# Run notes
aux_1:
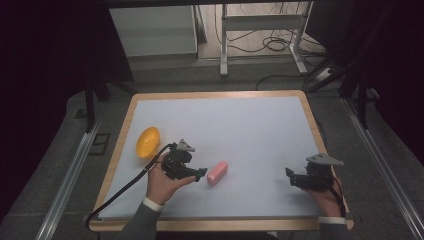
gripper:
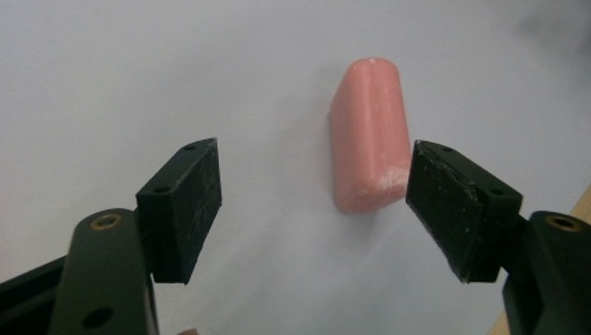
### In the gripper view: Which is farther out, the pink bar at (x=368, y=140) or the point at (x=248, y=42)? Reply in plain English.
Of the pink bar at (x=368, y=140) and the point at (x=248, y=42), the one sitting further away is the point at (x=248, y=42).

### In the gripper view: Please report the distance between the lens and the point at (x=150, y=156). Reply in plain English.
The point at (x=150, y=156) lies at roughly 0.184m from the camera.

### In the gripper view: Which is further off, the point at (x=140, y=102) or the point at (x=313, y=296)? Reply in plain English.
Looking at the point at (x=140, y=102) and the point at (x=313, y=296), the one further back is the point at (x=140, y=102).

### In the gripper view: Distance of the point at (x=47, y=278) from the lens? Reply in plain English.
The camera is separated from the point at (x=47, y=278) by 0.064m.

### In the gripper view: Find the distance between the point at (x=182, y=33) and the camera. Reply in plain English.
The picture puts the point at (x=182, y=33) at a depth of 0.216m.

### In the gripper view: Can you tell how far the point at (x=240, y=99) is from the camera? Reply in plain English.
From where the picture was taken, the point at (x=240, y=99) is about 0.202m away.

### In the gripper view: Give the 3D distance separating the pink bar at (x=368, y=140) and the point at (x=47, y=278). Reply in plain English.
distance from the pink bar at (x=368, y=140) to the point at (x=47, y=278) is roughly 0.127m

